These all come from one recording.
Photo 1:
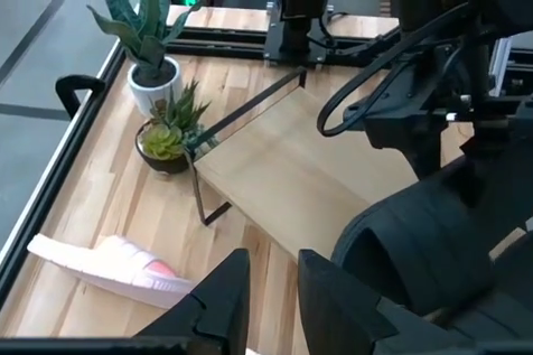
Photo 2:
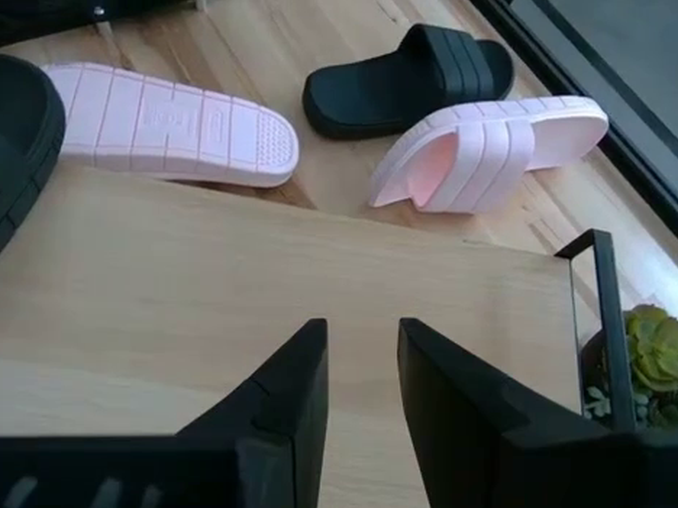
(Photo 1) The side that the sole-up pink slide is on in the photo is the left.
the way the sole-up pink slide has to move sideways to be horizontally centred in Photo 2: left.
